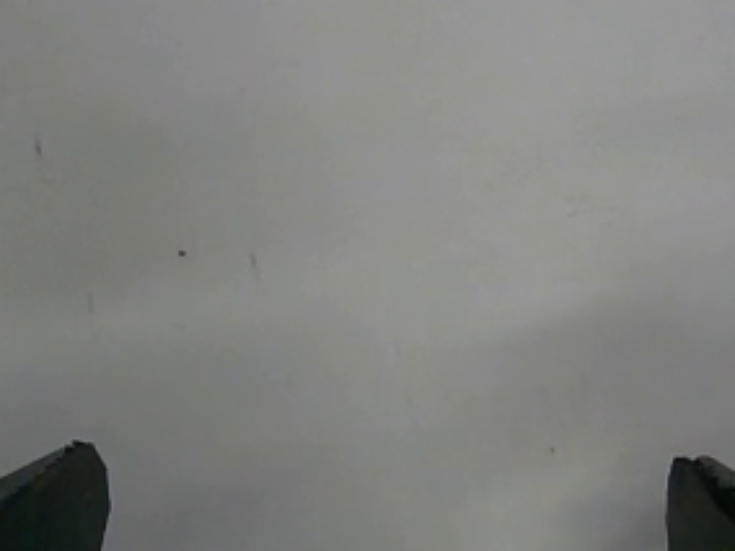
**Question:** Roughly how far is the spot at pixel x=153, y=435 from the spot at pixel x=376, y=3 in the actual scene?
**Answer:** 7.8 in.

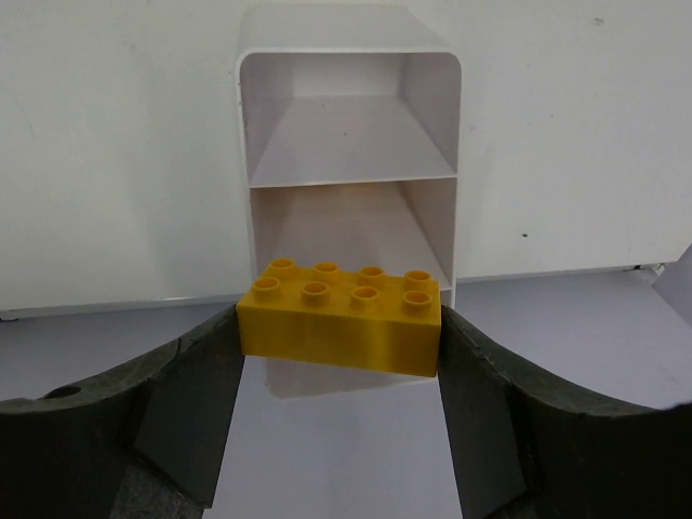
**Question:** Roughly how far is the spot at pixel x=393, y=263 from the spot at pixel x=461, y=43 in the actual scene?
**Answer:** 5.2 in.

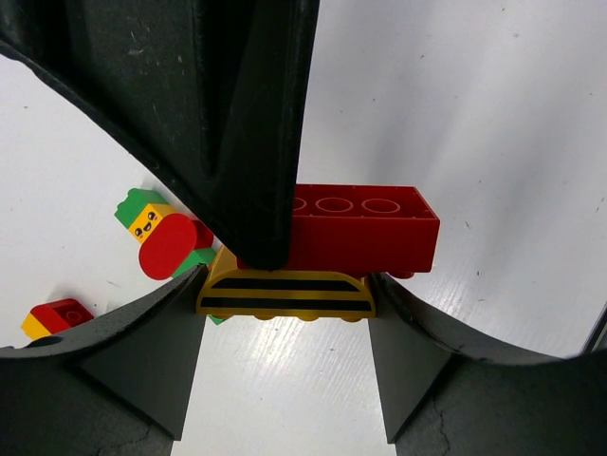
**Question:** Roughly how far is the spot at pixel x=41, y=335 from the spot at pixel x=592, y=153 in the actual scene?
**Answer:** 19.1 in.

